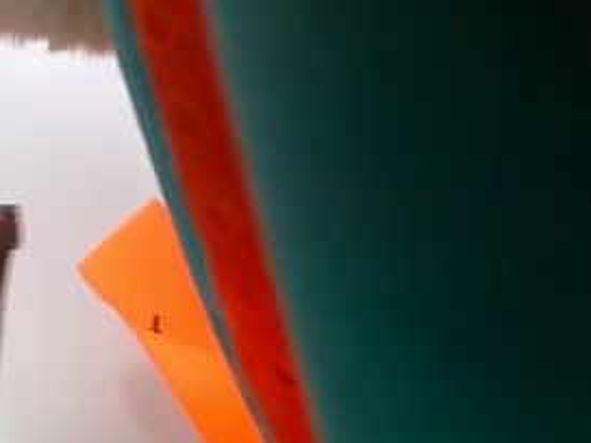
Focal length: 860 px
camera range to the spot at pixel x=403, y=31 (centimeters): 5.9
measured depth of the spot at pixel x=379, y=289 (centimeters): 6.5
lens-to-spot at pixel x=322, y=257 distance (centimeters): 6.6
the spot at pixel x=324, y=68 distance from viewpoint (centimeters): 6.1
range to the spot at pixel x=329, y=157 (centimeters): 6.3
